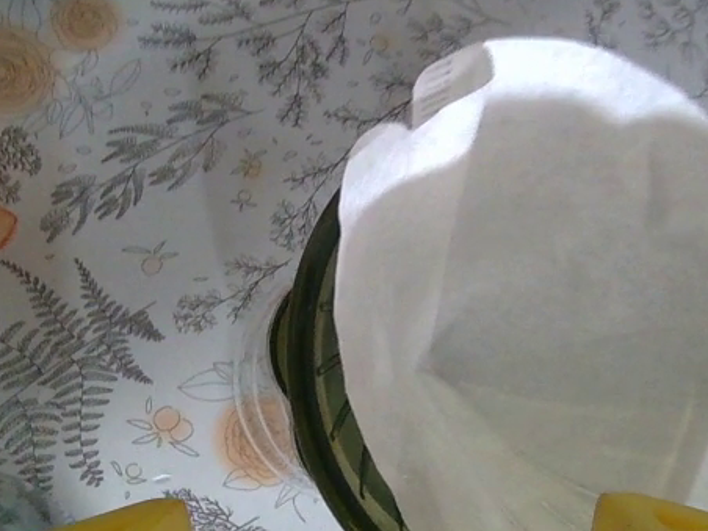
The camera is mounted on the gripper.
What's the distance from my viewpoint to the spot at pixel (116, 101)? Approx. 28.2 centimeters.
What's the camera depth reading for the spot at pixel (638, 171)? Approx. 12.3 centimeters.
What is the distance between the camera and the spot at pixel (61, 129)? Approx. 27.3 centimeters.
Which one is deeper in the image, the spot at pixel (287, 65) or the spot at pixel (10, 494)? The spot at pixel (287, 65).
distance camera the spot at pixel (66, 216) Approx. 26.7 centimeters.
